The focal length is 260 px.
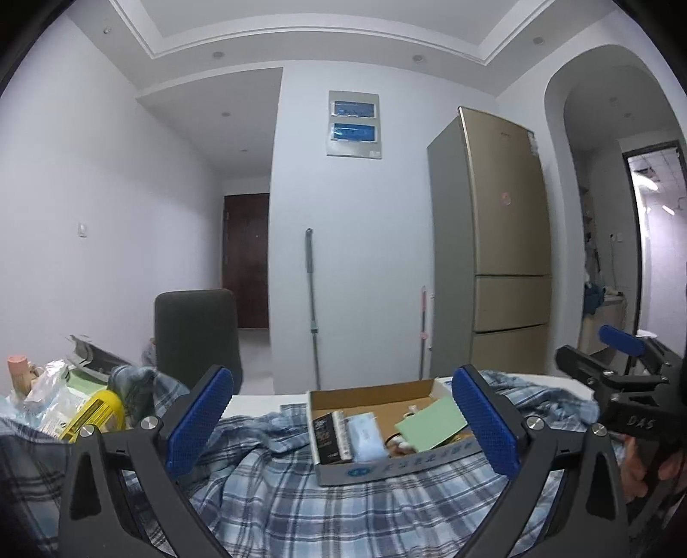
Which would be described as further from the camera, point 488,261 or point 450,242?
point 450,242

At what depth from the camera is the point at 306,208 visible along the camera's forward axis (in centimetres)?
142.4

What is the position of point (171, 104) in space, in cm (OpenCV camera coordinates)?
(-147.7, -159.6, 148.6)

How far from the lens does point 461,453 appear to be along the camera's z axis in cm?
27.4

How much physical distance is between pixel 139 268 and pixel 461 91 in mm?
3003

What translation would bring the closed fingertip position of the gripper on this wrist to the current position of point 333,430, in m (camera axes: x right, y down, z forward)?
(-0.011, 0.135, 0.155)

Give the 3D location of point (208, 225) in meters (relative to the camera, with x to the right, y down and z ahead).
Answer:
(-1.920, -0.916, 3.338)

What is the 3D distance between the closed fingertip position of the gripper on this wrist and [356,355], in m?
1.42

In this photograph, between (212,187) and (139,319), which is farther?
(212,187)

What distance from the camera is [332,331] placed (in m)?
1.48

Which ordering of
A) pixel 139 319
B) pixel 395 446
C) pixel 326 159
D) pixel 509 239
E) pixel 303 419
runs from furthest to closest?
pixel 139 319
pixel 326 159
pixel 509 239
pixel 303 419
pixel 395 446

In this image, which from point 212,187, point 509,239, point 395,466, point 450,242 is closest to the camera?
point 395,466

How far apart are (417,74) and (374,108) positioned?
0.55 m

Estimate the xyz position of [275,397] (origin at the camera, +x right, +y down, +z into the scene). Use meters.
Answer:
(-0.135, 0.213, 0.479)

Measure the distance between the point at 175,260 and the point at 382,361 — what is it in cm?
239.0

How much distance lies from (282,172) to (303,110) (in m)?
0.46

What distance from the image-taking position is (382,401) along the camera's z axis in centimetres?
44.0

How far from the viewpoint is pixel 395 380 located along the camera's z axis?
153.9cm

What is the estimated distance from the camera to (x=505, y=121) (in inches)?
38.41

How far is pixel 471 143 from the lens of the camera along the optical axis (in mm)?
972

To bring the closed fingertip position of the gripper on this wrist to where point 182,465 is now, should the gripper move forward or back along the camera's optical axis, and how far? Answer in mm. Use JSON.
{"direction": "back", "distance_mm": 68}

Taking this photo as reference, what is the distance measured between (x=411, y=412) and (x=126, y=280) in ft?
7.21

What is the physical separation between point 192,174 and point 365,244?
8.446 feet

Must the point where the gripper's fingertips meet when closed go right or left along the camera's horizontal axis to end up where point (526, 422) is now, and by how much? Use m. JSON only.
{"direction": "right", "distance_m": 0.062}

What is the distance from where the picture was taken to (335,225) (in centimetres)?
144.6

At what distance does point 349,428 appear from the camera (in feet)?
0.98

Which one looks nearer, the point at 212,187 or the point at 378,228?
the point at 378,228
